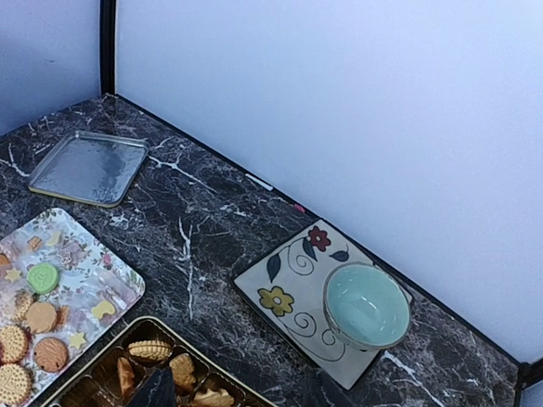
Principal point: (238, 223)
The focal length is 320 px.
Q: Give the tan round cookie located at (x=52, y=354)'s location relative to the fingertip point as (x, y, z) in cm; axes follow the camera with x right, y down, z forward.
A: (-20.7, 9.4, 19.7)
